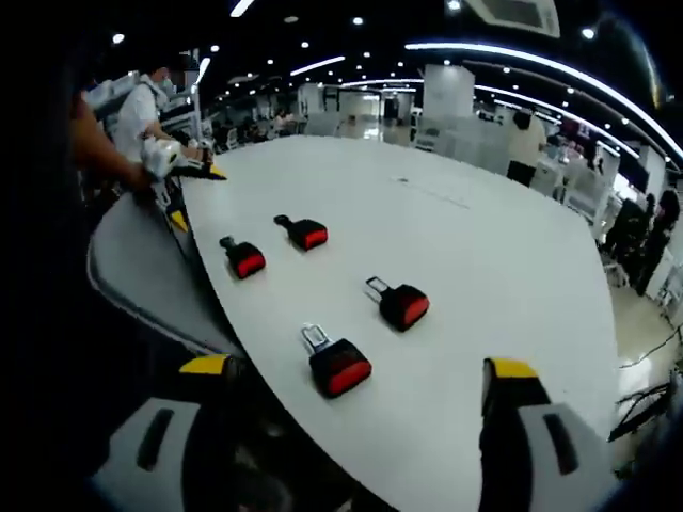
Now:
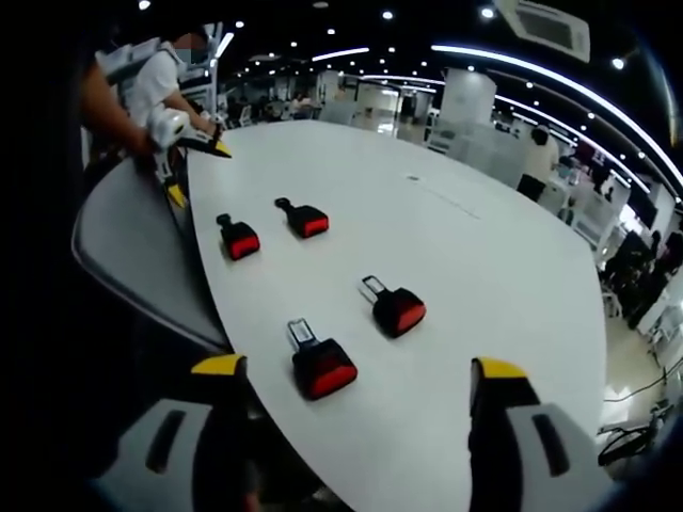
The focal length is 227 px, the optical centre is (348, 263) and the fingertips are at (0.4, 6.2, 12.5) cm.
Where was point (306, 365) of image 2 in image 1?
[321, 366]
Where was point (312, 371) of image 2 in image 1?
[328, 371]
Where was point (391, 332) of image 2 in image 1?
[398, 327]
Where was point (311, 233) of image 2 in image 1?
[311, 244]
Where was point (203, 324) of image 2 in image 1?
[221, 341]
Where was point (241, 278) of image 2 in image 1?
[251, 295]
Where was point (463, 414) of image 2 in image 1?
[475, 412]
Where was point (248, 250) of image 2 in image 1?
[254, 268]
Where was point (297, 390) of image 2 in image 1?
[316, 391]
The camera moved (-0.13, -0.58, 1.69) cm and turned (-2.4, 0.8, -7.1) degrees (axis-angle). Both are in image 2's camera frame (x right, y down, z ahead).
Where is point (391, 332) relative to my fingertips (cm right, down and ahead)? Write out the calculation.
Match in image 1: (398, 327)
Lens distortion: small
Corrected for the turn = (398, 327) rotated by (2.4, -0.8, 7.1) degrees = (387, 322)
Disparity in y = 322 - 332 = -10 px
Pixels from centre = 322 - 263 = 59 px
Depth = (focal length * move down - pixels from centre * move ahead) / disparity = (227 * (-0.58) - 59 * 1.69) / (-10) = (-131.66 - 99.71) / (-10) = -231.37 / (-10) = 23.1 cm
Right of the camera ≈ 4.6 cm
Down from the camera ≈ 7.4 cm
From the fingertips = (right, down, depth) - fingertips = (4.6, 7.4, 23.1) - (0.4, 6.2, 12.5) = (4.2, 1.2, 10.6) cm
Between the fingers? no
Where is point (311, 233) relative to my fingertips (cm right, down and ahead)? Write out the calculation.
Match in image 1: (311, 244)
Lens distortion: small
Corrected for the turn = (311, 244) rotated by (2.4, -0.8, 7.1) degrees = (311, 230)
Disparity in y = 230 - 233 = -3 px, too small to triangulate
Estimated depth ≈ 36.2 cm
Right of the camera ≈ -6.0 cm
Down from the camera ≈ -4.9 cm
From the fingertips = (right, down, depth) - fingertips = (-6.0, -4.9, 36.2) - (0.4, 6.2, 12.5) = (-6.4, -11.1, 23.7) cm
Between the fingers? no
